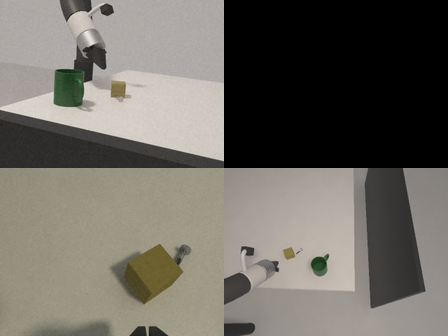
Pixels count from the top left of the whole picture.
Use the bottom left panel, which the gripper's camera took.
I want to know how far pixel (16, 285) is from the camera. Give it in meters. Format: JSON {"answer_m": 0.228}
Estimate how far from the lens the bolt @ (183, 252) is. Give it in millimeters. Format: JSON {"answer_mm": 248}
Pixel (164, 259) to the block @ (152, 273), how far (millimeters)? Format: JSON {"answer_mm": 21}
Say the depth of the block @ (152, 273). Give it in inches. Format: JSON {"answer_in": 7.9}
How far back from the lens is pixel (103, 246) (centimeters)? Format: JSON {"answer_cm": 25.7}
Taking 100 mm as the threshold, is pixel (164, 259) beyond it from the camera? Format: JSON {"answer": true}
